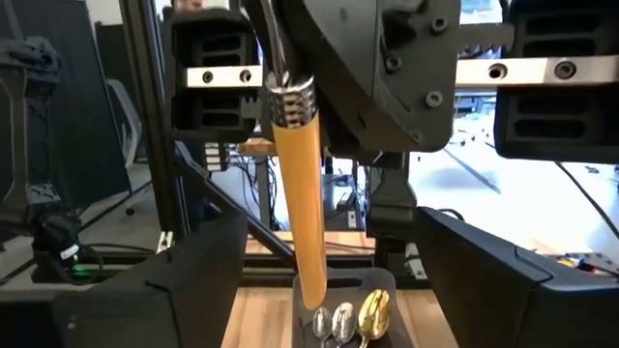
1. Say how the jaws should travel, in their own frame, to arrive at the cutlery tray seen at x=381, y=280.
Right: 9.5 centimetres; down: 25.1 centimetres; forward: 27.5 centimetres.
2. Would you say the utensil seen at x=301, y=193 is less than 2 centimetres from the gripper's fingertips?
No.
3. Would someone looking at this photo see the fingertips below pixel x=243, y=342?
No.
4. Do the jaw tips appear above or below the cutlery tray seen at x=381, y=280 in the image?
Above.
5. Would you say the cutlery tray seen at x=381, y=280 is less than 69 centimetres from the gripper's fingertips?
Yes.
